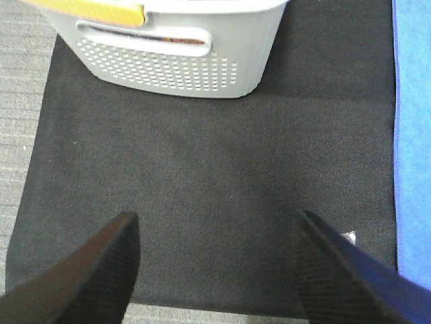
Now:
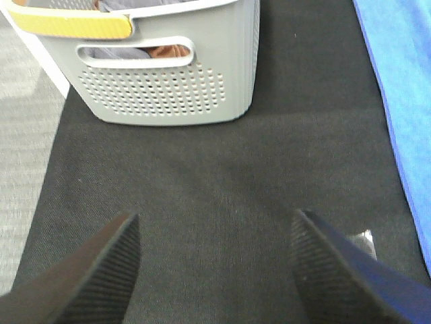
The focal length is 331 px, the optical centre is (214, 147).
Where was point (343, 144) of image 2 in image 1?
[346, 139]
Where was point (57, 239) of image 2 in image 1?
[53, 203]
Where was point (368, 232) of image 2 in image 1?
[352, 232]
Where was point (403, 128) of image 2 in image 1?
[408, 130]
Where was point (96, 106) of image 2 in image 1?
[93, 67]
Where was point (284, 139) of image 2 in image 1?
[288, 125]
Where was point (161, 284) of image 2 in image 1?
[154, 259]
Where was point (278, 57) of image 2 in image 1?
[296, 25]
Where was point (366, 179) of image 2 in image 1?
[360, 179]
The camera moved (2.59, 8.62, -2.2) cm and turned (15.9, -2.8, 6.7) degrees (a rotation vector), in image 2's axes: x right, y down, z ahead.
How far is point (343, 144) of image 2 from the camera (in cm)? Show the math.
In image 1: (346, 139)
Lens distortion: small
Without the rotation = (346, 139) rotated by (-15.9, 2.8, -6.7) degrees = (373, 216)
Disparity in y = 216 - 144 = 72 px
Pixels from centre = 216 - 147 = 69 px
Depth = (focal length · move down - pixels from centre · move ahead) / disparity = (331 · 8.62 - 69 · (-2.2)) / 72 = (2853.22 - (-151.8)) / 72 = 3005.02 / 72 = 41.7 cm
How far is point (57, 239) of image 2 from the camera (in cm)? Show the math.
In image 1: (53, 203)
Lens distortion: small
Without the rotation = (53, 203) rotated by (-15.9, 2.8, -6.7) degrees = (72, 322)
Disparity in y = 322 - 239 = 83 px
Pixels from centre = 322 - 147 = 175 px
Depth = (focal length · move down - pixels from centre · move ahead) / disparity = (331 · 8.62 - 175 · (-2.2)) / 83 = (2853.22 - (-385)) / 83 = 3238.22 / 83 = 39.0 cm
